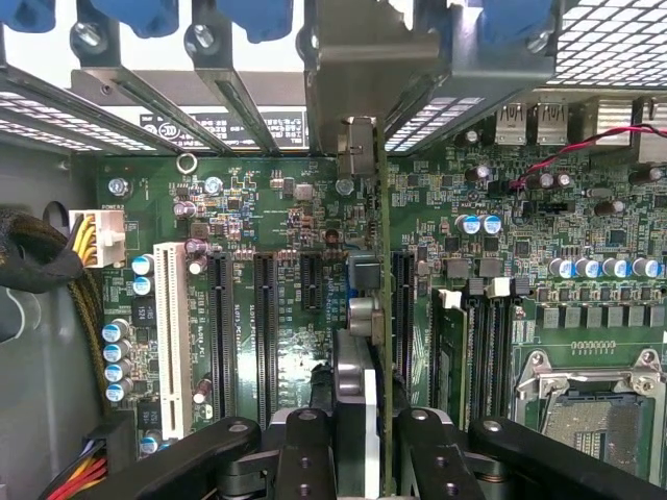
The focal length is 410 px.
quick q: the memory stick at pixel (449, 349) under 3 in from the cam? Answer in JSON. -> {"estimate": false}
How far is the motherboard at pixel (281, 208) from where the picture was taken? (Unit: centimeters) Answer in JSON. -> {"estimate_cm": 18.5}
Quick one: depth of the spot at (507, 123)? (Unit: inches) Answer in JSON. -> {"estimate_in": 6.7}
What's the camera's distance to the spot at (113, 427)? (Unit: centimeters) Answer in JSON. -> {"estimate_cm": 17.6}
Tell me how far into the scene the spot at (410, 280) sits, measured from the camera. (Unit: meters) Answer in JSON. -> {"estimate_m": 0.182}
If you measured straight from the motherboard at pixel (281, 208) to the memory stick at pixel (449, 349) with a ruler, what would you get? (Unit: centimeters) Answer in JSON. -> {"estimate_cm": 9.6}
